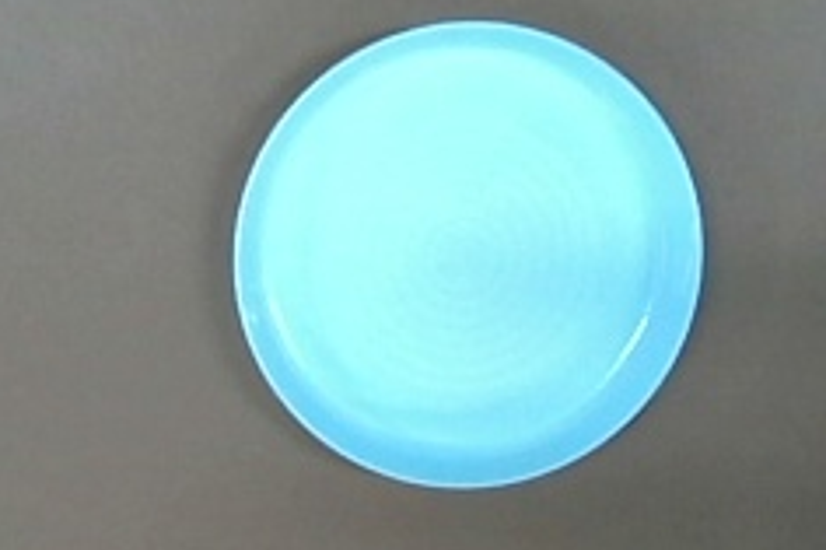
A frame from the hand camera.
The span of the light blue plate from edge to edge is 18.5 centimetres.
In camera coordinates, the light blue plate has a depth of 54.9 centimetres.
